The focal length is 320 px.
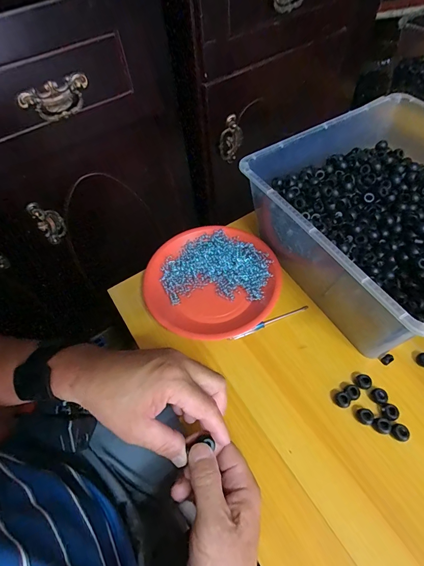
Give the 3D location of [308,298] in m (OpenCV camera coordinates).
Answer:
(0.138, 0.022, 0.452)

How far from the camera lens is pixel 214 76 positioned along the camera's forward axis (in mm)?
479

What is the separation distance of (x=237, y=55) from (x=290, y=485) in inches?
22.32

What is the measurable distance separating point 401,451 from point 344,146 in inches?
16.45

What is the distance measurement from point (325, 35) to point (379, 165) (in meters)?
0.247

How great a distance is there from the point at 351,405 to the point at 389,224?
0.827 feet

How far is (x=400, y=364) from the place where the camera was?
0.392 m

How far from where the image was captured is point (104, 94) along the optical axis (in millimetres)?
443

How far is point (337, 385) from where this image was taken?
0.386m

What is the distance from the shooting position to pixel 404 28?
619mm

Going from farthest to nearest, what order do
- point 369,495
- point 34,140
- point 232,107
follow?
point 232,107 > point 34,140 > point 369,495

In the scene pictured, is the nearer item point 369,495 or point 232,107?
point 369,495

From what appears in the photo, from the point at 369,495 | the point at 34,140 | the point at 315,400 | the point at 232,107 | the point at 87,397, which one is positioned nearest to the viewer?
the point at 87,397

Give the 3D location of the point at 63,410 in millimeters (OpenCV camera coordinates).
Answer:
(-139, 119, 294)

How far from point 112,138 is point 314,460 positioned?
1.714 feet

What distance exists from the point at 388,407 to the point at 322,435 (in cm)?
8.1

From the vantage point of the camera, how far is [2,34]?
359 millimetres

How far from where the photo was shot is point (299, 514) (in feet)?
1.048

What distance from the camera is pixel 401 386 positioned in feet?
1.241

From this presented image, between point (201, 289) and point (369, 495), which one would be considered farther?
point (201, 289)

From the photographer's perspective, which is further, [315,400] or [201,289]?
[201,289]

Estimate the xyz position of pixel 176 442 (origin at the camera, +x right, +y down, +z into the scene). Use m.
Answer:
(-0.032, 0.143, 0.282)

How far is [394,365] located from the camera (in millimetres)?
392
